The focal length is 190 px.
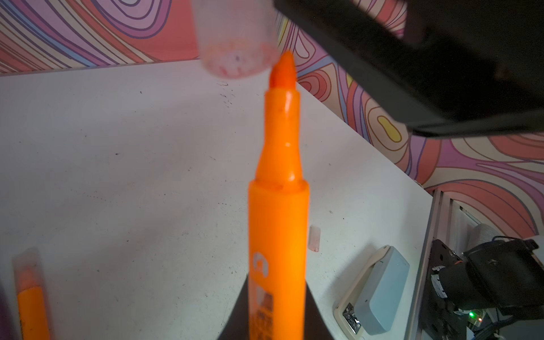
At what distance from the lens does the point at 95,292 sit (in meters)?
0.202

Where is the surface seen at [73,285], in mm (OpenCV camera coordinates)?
(-211, 116, 200)

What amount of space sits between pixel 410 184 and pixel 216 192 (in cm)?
52.0

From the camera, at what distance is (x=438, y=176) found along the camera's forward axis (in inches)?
21.79

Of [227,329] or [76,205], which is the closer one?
[227,329]

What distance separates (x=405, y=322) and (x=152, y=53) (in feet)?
2.420

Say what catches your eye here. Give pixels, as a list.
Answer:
- orange pen [278, 220]

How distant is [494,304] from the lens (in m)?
0.270

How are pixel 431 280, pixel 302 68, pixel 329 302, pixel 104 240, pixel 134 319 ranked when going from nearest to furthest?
pixel 134 319, pixel 104 240, pixel 329 302, pixel 431 280, pixel 302 68

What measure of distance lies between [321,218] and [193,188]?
233 mm

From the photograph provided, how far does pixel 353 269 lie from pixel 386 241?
4.38 inches

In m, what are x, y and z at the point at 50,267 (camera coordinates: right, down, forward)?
(-0.238, 0.100, 0.202)

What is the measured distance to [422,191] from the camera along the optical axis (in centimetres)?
52.4

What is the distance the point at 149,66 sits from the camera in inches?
17.75

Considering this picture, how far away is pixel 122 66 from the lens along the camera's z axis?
0.418 m

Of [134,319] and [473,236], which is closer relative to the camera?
[134,319]

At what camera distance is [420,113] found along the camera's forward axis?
0.057 m

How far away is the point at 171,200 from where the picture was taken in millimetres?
285
